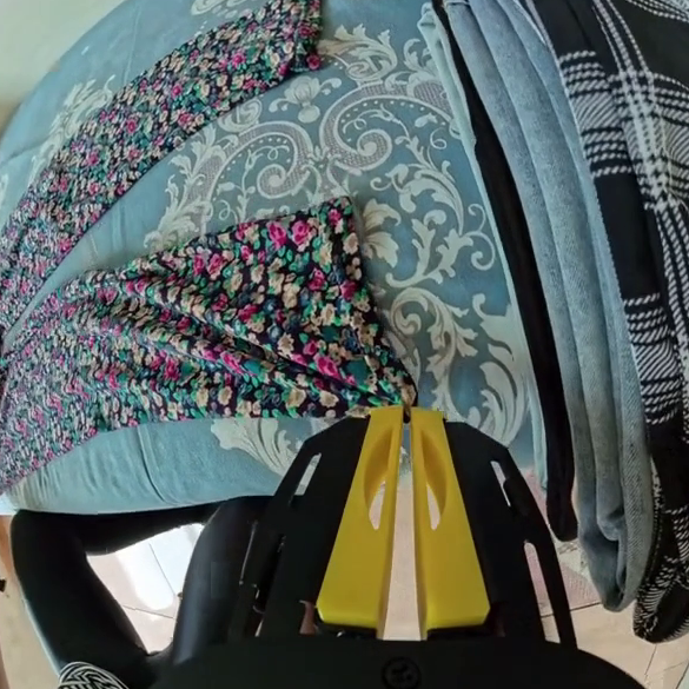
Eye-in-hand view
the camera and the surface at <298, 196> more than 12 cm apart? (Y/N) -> Y
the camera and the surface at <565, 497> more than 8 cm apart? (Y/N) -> Y
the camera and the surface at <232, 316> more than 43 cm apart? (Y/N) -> N
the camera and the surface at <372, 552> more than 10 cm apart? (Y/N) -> N
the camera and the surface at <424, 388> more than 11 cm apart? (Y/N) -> Y
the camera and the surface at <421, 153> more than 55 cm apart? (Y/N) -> N
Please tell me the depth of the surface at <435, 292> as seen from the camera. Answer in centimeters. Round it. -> 23 cm
